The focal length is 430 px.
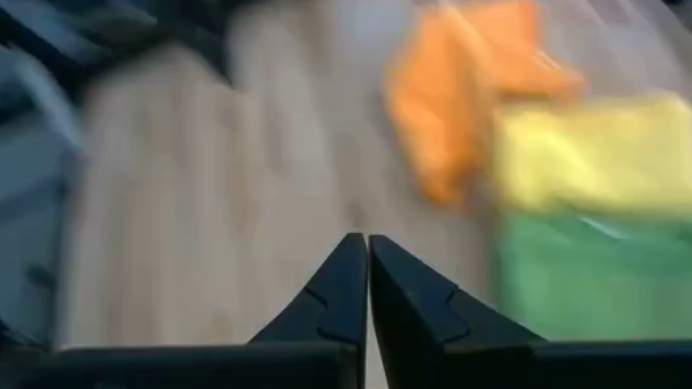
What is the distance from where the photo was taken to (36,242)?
568 millimetres

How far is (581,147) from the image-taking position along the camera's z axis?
34.6 centimetres

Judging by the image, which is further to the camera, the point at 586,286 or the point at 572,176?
the point at 572,176

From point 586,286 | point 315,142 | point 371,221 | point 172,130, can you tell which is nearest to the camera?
point 586,286

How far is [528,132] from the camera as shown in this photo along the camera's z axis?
1.167 feet

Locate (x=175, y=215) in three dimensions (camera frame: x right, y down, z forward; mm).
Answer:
(-203, 24, 508)

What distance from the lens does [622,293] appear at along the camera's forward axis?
283 mm

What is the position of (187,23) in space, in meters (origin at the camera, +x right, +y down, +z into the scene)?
(-0.110, -0.119, 0.292)

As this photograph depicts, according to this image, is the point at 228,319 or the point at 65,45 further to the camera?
the point at 65,45

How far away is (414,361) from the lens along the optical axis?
0.240 feet

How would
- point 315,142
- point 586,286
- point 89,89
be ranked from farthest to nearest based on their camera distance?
point 89,89, point 315,142, point 586,286

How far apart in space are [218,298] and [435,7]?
406 millimetres

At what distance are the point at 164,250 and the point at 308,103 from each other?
23.8 cm

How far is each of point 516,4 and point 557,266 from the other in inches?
11.20

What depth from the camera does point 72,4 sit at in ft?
1.78

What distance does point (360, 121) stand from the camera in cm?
47.4

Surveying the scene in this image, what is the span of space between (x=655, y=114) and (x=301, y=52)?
0.38 meters

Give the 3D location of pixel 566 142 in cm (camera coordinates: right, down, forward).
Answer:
(17.8, -4.2, 35.0)

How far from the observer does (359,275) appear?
0.08 metres

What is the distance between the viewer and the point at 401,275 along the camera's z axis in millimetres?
82

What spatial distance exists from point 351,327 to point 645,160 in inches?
13.75

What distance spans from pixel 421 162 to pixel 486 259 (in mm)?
103

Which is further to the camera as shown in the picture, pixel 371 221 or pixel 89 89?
pixel 89 89
